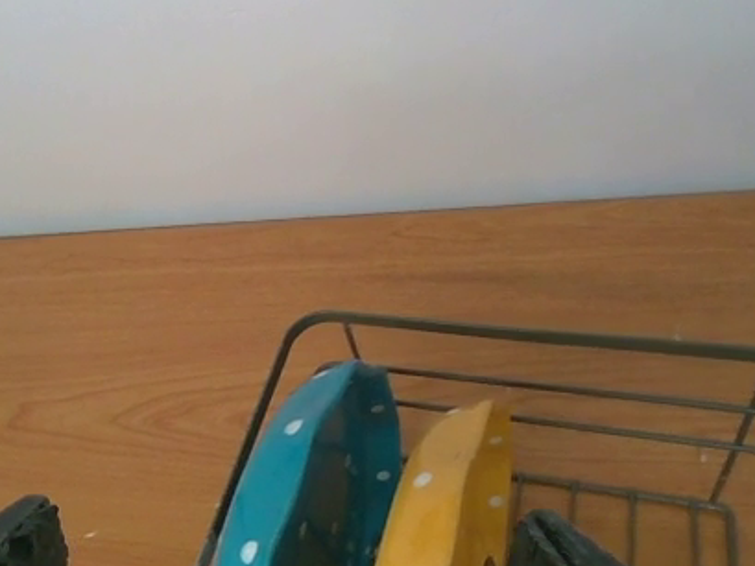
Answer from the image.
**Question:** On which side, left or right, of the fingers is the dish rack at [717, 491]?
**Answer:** Right

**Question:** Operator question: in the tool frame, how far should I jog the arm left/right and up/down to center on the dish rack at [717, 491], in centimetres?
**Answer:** Right 22.9 centimetres, down 20.2 centimetres

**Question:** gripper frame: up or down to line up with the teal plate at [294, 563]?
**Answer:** Down

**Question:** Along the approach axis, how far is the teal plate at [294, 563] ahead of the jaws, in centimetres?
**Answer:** 11.3 centimetres

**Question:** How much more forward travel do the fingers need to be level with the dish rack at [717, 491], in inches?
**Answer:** 8.7 inches

